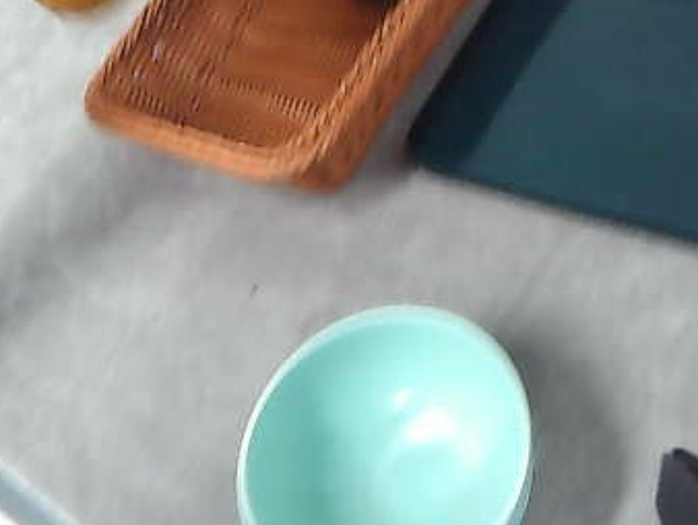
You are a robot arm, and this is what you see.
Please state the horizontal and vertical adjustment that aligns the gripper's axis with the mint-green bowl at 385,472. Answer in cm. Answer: Right by 3.0 cm and down by 16.0 cm
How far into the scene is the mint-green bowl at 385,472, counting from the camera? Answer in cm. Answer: 40.3 cm
